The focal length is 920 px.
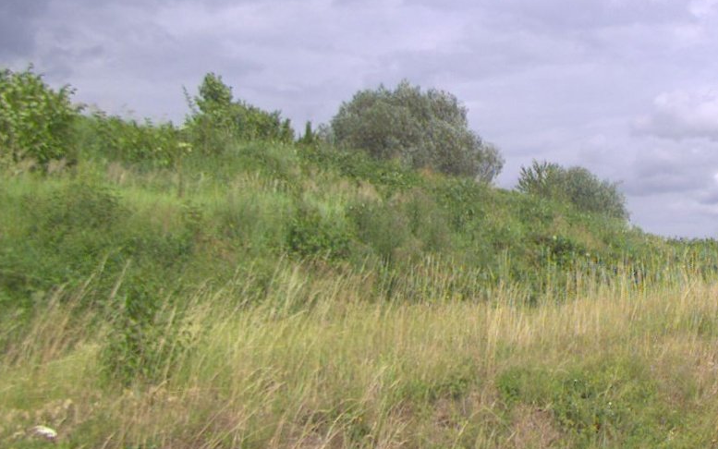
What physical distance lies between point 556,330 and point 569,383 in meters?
2.34

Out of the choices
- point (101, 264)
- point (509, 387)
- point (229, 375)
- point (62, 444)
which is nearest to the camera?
point (62, 444)

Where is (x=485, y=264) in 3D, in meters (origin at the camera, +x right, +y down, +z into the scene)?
(2.43, 0.73, 17.51)

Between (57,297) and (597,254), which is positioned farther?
(597,254)

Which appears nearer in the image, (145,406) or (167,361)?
(145,406)

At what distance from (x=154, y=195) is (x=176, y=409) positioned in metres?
9.59

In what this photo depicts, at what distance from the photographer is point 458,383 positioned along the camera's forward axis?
757 centimetres

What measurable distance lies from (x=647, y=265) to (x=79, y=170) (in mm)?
11064

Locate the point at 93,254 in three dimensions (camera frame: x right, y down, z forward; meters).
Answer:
(-3.20, 0.40, 12.30)

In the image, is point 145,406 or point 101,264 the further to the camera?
point 101,264

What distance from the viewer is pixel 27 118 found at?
17.5m

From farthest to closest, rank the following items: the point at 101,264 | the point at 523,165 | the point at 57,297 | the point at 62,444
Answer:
1. the point at 523,165
2. the point at 101,264
3. the point at 57,297
4. the point at 62,444

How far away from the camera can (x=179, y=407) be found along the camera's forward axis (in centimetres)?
629

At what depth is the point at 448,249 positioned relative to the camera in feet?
56.8

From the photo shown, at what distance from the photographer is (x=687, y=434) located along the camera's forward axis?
7694 mm

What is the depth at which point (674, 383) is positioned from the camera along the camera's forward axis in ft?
28.8

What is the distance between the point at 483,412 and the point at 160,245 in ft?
21.8

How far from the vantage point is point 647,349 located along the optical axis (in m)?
9.49

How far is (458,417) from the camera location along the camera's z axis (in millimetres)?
7098

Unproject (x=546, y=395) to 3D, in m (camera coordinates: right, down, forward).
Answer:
(1.61, 1.42, 7.71)

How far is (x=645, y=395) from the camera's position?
8.38 meters

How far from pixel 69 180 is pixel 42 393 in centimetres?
976

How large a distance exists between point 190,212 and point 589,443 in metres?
8.83
